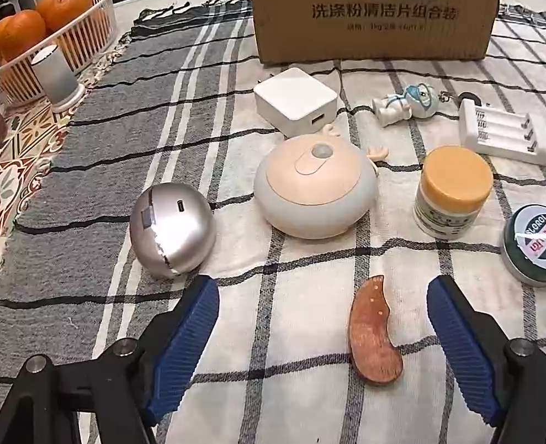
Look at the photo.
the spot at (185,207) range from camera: 188 mm.
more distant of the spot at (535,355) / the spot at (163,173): The spot at (163,173).
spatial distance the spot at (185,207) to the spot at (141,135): 128 mm.
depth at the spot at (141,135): 276 mm.
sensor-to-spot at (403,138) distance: 227 mm.
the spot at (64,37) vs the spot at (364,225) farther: The spot at (64,37).
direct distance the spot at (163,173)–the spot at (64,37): 295 mm.
